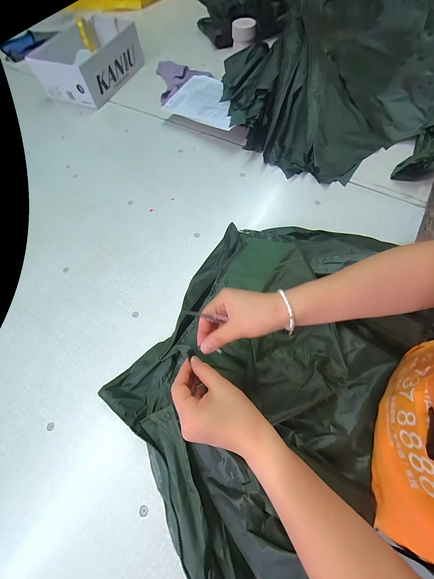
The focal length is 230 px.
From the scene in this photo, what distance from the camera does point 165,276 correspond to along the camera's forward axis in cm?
52.8

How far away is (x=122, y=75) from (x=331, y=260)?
1019 millimetres

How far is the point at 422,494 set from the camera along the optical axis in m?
0.276

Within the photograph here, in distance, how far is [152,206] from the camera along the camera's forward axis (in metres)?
0.618

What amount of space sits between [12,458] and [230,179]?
2.514ft

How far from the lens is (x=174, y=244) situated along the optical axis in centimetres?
56.4

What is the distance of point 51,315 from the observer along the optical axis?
504 millimetres

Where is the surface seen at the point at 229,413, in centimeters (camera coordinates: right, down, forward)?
(1.2, 12.7, 23.1)

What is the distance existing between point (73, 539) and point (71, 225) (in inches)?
25.20

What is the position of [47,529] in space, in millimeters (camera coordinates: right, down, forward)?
(-268, 379, 357)

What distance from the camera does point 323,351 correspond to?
0.422 meters

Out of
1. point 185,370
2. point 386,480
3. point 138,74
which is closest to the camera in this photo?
point 185,370

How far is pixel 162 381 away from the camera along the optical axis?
0.427 meters

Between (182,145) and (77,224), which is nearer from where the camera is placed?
(77,224)

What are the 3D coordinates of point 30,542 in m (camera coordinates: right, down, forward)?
(-0.289, 0.392, 0.351)

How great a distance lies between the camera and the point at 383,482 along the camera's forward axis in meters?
0.334

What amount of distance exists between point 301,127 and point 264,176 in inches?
5.98

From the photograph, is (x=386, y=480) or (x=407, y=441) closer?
(x=407, y=441)

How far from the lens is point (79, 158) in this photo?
2.324ft

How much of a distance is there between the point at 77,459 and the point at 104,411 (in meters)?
0.081

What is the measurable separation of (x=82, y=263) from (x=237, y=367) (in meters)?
0.448

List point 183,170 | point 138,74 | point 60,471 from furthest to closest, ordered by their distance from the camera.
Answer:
point 138,74 > point 183,170 > point 60,471

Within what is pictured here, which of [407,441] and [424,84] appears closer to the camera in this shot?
[407,441]
